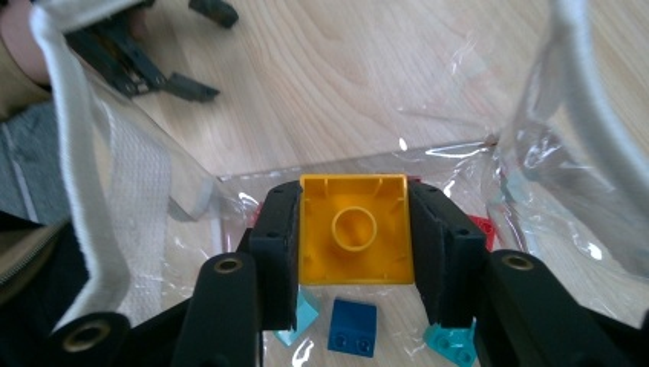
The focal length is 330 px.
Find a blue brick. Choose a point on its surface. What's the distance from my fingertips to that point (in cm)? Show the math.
Where the fingertips would meet: at (350, 203), depth ~ 11.2 cm
Blue brick: at (352, 331), depth ~ 22.5 cm
Forward = object depth - fingertip depth = 22.5 - 11.2 = 11.3 cm
Right of the fingertips ~ 1.1 cm
Down from the fingertips ~ 9.4 cm
Distance = sqrt(forward**2 + right**2 + down**2) = sqrt(11.3**2 + 1.1**2 + 9.4**2) = 14.7 cm
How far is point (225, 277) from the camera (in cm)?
6.5
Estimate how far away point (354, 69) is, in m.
0.29
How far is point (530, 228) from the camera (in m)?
0.26
